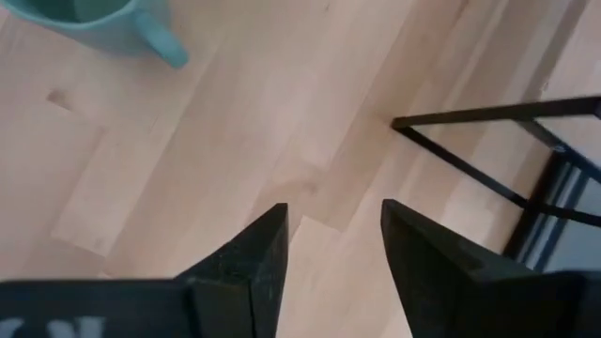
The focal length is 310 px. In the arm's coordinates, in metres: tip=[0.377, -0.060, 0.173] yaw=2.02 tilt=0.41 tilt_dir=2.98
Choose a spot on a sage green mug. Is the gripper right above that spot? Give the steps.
Sage green mug: at (119, 26)
Where the gripper would land: (262, 181)
Offset right in the image: about -0.094 m
Offset up in the image: about 0.096 m
Image right, in the arm's axes = (cos(yaw), sin(yaw)) = (cos(2.02), sin(2.02)) = (-0.434, 0.901)
Image up, in the arm's axes = (-sin(yaw), cos(yaw)) = (-0.901, -0.434)
Move = offset right * image right + offset up * image up = -0.094 * (-0.434, 0.901) + 0.096 * (-0.901, -0.434) = (-0.046, -0.126) m
New position = tip + move = (0.377, -0.060) + (-0.046, -0.126) = (0.331, -0.186) m
Length of the move = sqrt((-0.046)^2 + (-0.126)^2) = 0.134 m
Lined up (within 0.02 m)? 0.134 >= 0.02, so no
